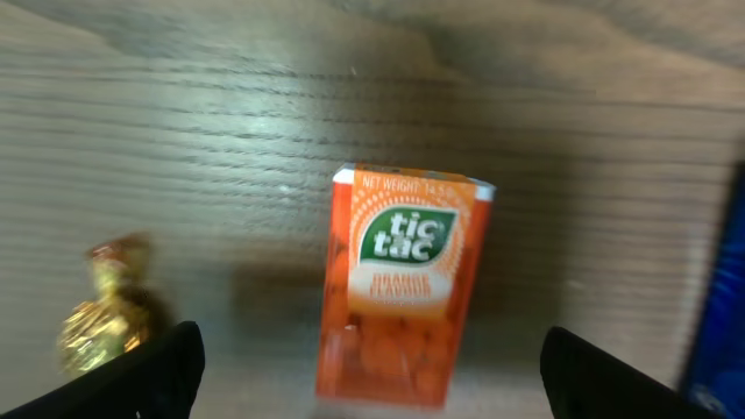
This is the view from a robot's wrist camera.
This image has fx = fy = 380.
Query: The gold foil-wrapped candy @ (111, 307) within 5 cm of the fingers' ends? Return a boolean.
Result: false
Query: to point at the orange rectangular plastic mint box @ (402, 285) how must the gripper move in left right and up down
Result: right by 0.9 cm and up by 1.6 cm
Query: Need depth of the orange rectangular plastic mint box @ (402, 285) from the camera.
Result: 9.4 cm
